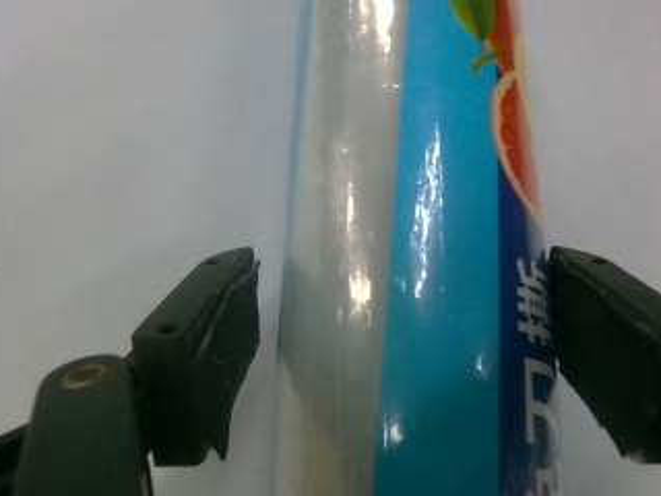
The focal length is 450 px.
**Not the pixel distance, the real one: how far is point (410, 69) from point (120, 306)?**
99 mm.

**Length of the straight line joining point (174, 339) and point (618, 257)?**
141 mm.

**Is point (50, 251) at a shallower depth than point (356, 420)? True or false?**
False.

**Tell me the distance between the camera and point (374, 133).**
74 mm.

**What is the Euclidean distance between point (356, 420) and point (374, 133)?**
45 mm.

